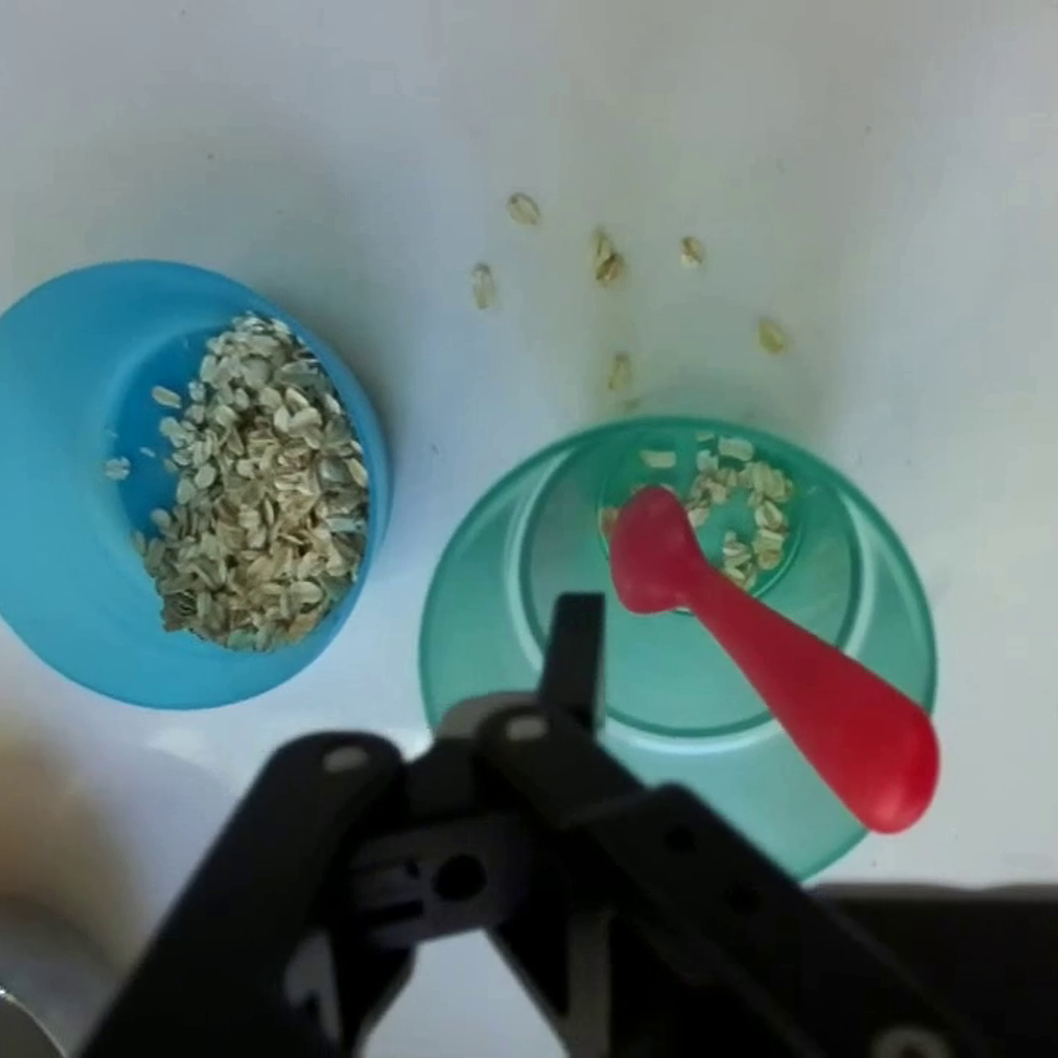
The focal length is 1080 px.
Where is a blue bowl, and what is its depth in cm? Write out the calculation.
Position in the image: (25, 485)
Opposite edges: (37, 656), (284, 313)
Size in the image = √((284 − 37)² + (656 − 313)²) = 423 px
Physical size ≈ 11.7 cm
Depth = focal length × physical size / size in the image = 1080 × 11.7 / 423 = 29.9 cm
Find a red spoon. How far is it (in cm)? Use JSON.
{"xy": [805, 676], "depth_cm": 19.1}
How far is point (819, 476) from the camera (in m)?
0.300
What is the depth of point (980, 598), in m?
0.318
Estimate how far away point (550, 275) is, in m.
0.307
